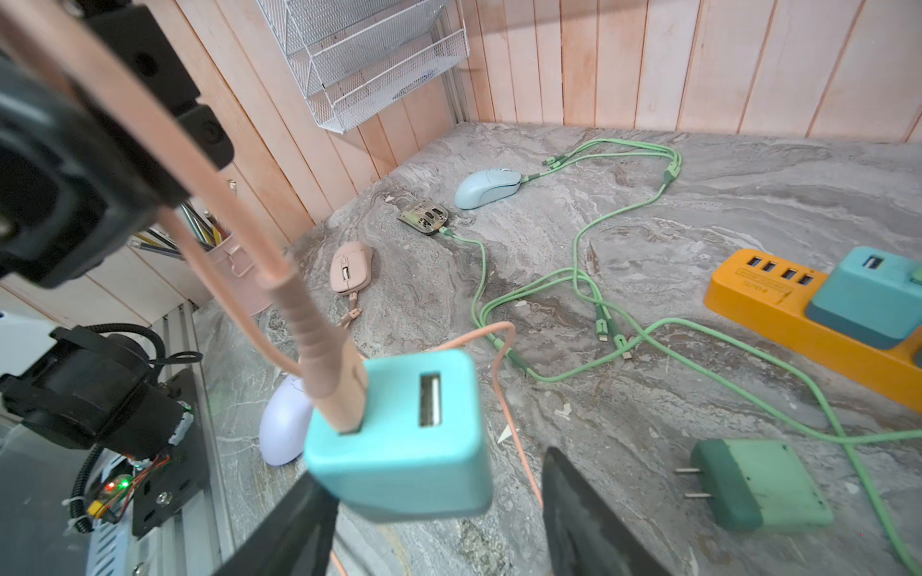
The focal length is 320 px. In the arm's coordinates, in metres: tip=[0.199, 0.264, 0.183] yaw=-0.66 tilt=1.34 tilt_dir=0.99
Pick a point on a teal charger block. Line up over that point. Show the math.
Teal charger block: pixel (398, 439)
Going straight down, the gripper lands at: (444, 467)
Gap right in the picture ≈ 0.001 m
Gap up in the picture ≈ -0.007 m, after correcting for the viewing angle (in raw pixels, the point is above the landing spot)
Picture right, in the arm's axes = (cos(yaw), sin(yaw)) = (cos(-0.66), sin(-0.66)) = (0.790, -0.613)
Picture up, in the arm's axes = (-sin(yaw), cos(yaw)) = (0.613, 0.790)
Move = gap right * picture right + gap up * picture up = 0.001 * (0.790, -0.613) + (-0.007) * (0.613, 0.790) = (-0.004, -0.006) m
Target = tip + move = (0.199, 0.264) + (-0.004, -0.006) = (0.195, 0.258) m
Distance to move = sqrt((-0.004)^2 + (-0.006)^2) = 0.007 m
Lined up already (within 0.02 m)? 0.007 < 0.02, so yes
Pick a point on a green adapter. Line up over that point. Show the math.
Green adapter: pixel (758, 486)
Going straight down, the gripper lands at: (444, 467)
Gap right in the picture ≈ 0.135 m
Gap up in the picture ≈ 0.031 m, after correcting for the viewing angle (in raw pixels, the point is below the landing spot)
Picture right, in the arm's axes = (cos(yaw), sin(yaw)) = (cos(-0.66), sin(-0.66)) = (0.790, -0.613)
Picture up, in the arm's axes = (-sin(yaw), cos(yaw)) = (0.613, 0.790)
Move = gap right * picture right + gap up * picture up = 0.135 * (0.790, -0.613) + 0.031 * (0.613, 0.790) = (0.126, -0.058) m
Target = tip + move = (0.199, 0.264) + (0.126, -0.058) = (0.325, 0.206) m
Distance to move = sqrt(0.126^2 + (-0.058)^2) = 0.139 m
Lined up already (within 0.02 m)? 0.139 >= 0.02, so no
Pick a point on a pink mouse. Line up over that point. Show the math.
Pink mouse: pixel (350, 267)
Going straight down, the gripper lands at: (444, 467)
Gap right in the picture ≈ -0.191 m
Gap up in the picture ≈ 0.330 m
Picture right, in the arm's axes = (cos(yaw), sin(yaw)) = (cos(-0.66), sin(-0.66)) = (0.790, -0.613)
Picture up, in the arm's axes = (-sin(yaw), cos(yaw)) = (0.613, 0.790)
Move = gap right * picture right + gap up * picture up = -0.191 * (0.790, -0.613) + 0.330 * (0.613, 0.790) = (0.051, 0.378) m
Target = tip + move = (0.199, 0.264) + (0.051, 0.378) = (0.250, 0.642) m
Distance to move = sqrt(0.051^2 + 0.378^2) = 0.381 m
Lined up already (within 0.02 m)? 0.381 >= 0.02, so no
